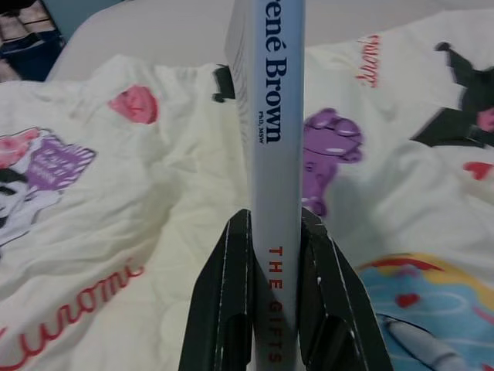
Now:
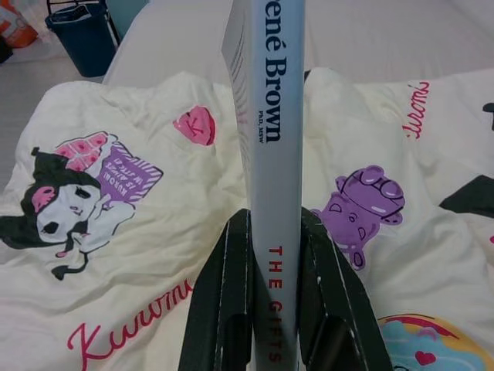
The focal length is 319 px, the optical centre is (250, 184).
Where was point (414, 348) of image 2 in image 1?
[392, 292]
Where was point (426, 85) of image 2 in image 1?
[375, 38]
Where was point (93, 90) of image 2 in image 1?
[25, 87]
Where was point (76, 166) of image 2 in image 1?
[1, 163]
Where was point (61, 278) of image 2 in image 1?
out of view
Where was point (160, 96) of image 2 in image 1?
[95, 82]
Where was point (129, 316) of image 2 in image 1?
[46, 312]
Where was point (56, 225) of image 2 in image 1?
out of view
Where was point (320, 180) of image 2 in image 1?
hidden
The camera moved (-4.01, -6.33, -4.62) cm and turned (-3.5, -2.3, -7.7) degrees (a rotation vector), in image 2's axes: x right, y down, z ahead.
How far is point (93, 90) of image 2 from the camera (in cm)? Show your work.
Match in image 1: (25, 87)
Lens distortion: small
Corrected for the turn = (25, 87) rotated by (3.5, 2.3, 7.7) degrees = (55, 40)
Parallax in y = 40 - 90 = -50 px
Pixels from centre = 40 - 184 = -144 px
Depth = (focal length · move down - pixels from centre · move ahead) / parallax = (319 · (-6.33) - (-144) · (-4.62)) / (-50) = (-2019.27 - 665.28) / (-50) = -2684.55 / (-50) = 53.7 cm
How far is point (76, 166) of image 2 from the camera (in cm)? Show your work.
Match in image 1: (1, 163)
Lens distortion: small
Corrected for the turn = (1, 163) rotated by (3.5, 2.3, 7.7) degrees = (25, 113)
Parallax in y = 113 - 166 = -53 px
Pixels from centre = 113 - 184 = -71 px
Depth = (focal length · move down - pixels from centre · move ahead) / parallax = (319 · (-6.33) - (-71) · (-4.62)) / (-53) = (-2019.27 - 328.02) / (-53) = -2347.29 / (-53) = 44.3 cm
